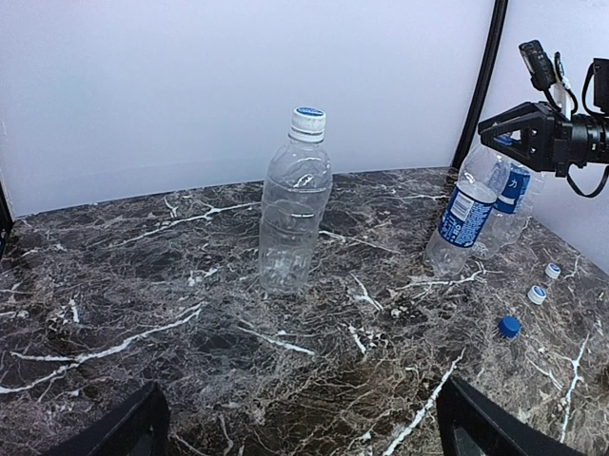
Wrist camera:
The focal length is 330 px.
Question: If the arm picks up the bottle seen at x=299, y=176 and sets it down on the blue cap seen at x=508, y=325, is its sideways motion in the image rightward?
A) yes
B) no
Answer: A

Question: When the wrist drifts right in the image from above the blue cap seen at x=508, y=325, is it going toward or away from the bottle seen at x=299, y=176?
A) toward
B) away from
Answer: B

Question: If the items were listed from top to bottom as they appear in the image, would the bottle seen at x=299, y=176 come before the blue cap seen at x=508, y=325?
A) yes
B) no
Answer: A

